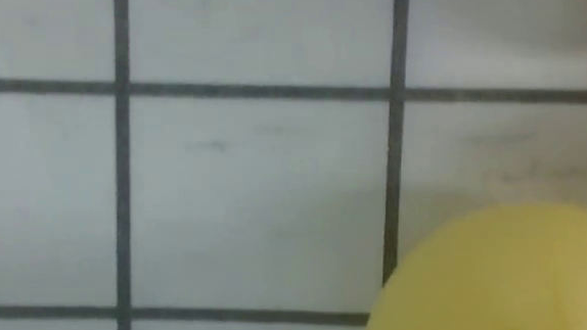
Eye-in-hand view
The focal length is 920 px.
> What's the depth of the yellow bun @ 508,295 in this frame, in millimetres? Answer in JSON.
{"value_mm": 132}
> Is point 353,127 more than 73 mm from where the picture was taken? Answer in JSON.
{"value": true}
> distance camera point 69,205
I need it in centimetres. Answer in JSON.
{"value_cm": 16.2}
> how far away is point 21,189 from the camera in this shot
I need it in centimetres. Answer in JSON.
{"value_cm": 16.1}
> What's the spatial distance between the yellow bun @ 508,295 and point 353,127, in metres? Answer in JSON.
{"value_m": 0.044}
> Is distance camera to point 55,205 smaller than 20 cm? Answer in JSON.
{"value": true}
